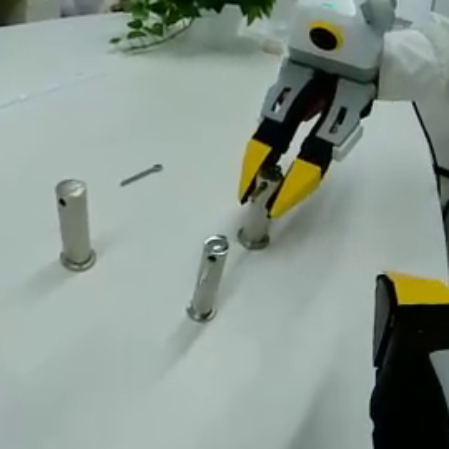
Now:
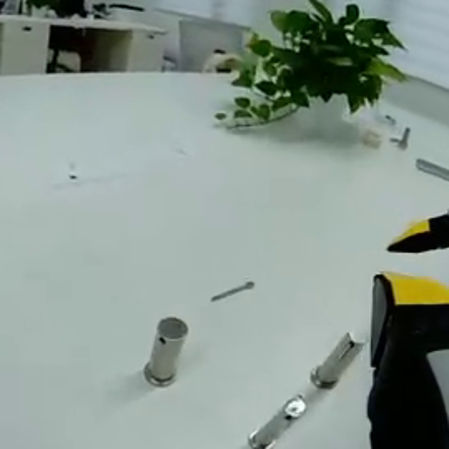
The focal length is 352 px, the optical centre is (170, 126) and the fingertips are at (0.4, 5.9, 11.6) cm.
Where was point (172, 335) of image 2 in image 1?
[70, 193]
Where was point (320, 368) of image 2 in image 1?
[244, 230]
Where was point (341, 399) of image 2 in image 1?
[277, 258]
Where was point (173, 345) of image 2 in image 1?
[75, 205]
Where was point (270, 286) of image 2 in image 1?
[176, 167]
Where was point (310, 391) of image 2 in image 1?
[238, 249]
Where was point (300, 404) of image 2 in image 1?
[222, 246]
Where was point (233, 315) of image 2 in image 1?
[143, 195]
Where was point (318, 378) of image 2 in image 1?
[246, 239]
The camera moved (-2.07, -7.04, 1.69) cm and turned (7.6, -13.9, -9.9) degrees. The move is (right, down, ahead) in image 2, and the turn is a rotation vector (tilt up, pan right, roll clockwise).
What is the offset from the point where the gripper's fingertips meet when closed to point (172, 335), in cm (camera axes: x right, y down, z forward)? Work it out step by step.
Same point in image 1: (70, 193)
Lens distortion: too large to triangulate
Depth ≈ 19.7 cm
Right of the camera ≈ 0.1 cm
Down from the camera ≈ 13.4 cm
From the fingertips = (right, down, depth) - fingertips = (0.1, 13.4, 19.7) - (0.4, 5.9, 11.6) = (-0.3, 7.5, 8.1) cm
Between the fingers? no
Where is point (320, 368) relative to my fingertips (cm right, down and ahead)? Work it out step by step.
Same point in image 1: (244, 230)
Lens distortion: too large to triangulate
Depth ≈ 22.3 cm
Right of the camera ≈ 12.4 cm
Down from the camera ≈ 20.1 cm
From the fingertips = (right, down, depth) - fingertips = (12.4, 20.1, 22.3) - (0.4, 5.9, 11.6) = (12.0, 14.2, 10.7) cm
Between the fingers? no
